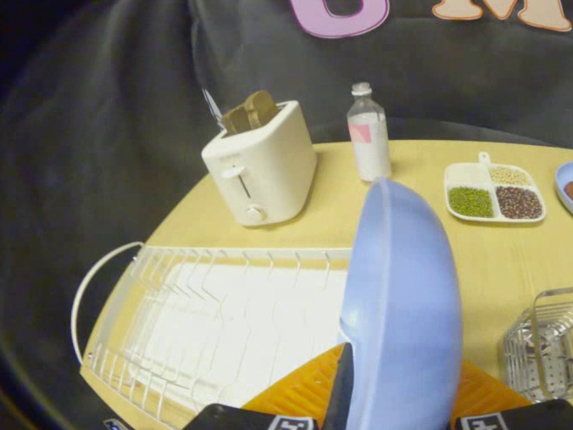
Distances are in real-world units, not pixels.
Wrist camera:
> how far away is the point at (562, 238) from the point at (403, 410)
about 37.7 cm
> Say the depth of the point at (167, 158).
about 79.0 cm
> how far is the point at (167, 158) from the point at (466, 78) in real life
about 87.1 cm
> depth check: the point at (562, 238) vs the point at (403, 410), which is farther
the point at (562, 238)
